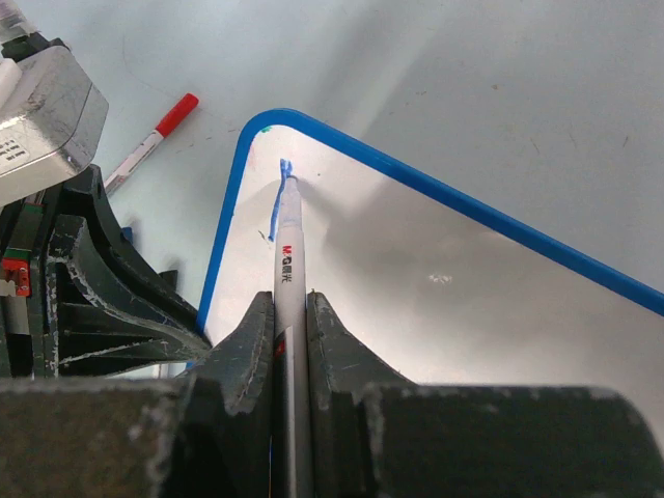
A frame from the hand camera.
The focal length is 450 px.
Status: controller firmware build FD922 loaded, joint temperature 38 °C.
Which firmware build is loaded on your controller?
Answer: FD922
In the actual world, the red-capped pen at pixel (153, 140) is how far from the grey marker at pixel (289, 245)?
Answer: 10.2 inches
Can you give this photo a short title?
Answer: Robot gripper holding a marker over a whiteboard
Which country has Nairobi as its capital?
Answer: Kenya
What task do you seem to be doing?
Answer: Drawing or writing on a board
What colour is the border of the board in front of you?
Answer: The board's border is blue.
